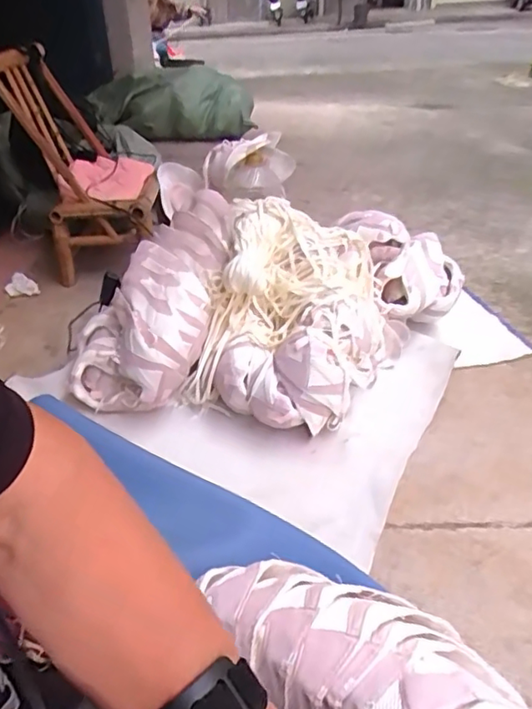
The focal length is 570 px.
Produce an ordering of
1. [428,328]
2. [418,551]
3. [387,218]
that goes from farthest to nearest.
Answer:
1. [428,328]
2. [387,218]
3. [418,551]

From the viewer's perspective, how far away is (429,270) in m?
1.347

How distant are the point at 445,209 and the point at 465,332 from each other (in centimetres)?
100.9

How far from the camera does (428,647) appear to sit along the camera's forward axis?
1.658 feet

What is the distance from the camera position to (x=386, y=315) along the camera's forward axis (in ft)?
4.258

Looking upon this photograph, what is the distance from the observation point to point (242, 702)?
248 millimetres

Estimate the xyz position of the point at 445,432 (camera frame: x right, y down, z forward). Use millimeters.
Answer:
(345, 151, 1139)

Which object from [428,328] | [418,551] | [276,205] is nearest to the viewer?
[418,551]

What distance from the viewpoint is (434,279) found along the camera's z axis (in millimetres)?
1341

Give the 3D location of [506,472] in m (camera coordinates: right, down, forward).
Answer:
(0.424, 0.208, 1.051)

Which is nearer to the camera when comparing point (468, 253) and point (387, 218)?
point (387, 218)

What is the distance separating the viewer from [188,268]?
115.1cm

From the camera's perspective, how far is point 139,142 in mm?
1969

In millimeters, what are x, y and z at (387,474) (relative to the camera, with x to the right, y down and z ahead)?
(211, 212, 1029)

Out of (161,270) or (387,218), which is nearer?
(161,270)

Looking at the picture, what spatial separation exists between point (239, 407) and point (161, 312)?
23.4cm

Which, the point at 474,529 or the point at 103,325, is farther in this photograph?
the point at 103,325

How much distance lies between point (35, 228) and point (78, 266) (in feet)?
1.135

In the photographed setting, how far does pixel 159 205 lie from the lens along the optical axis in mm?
1750

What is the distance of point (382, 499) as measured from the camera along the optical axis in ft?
3.207

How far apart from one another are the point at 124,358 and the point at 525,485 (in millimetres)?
748

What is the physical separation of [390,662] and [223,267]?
823 mm

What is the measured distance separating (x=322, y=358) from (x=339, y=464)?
207 millimetres
